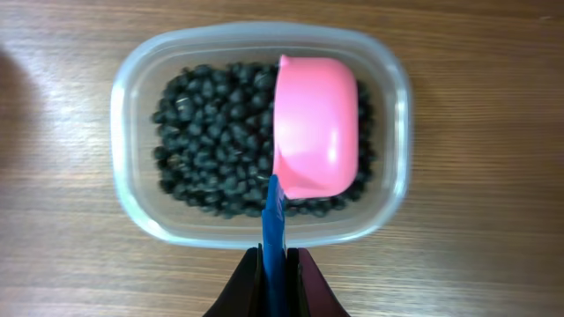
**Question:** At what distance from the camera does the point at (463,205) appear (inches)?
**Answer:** 9.2

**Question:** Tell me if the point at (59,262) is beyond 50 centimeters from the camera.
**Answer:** No

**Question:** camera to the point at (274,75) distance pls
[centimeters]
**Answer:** 17.0

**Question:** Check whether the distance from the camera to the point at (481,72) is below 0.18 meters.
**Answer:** No

